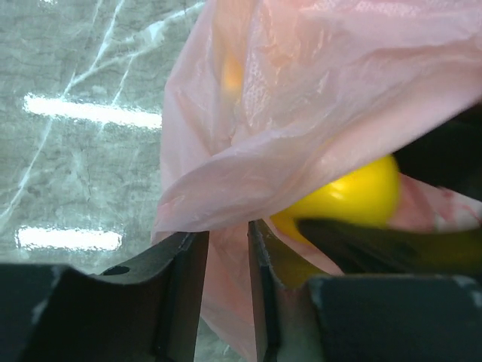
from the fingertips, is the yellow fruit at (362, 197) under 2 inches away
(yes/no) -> No.
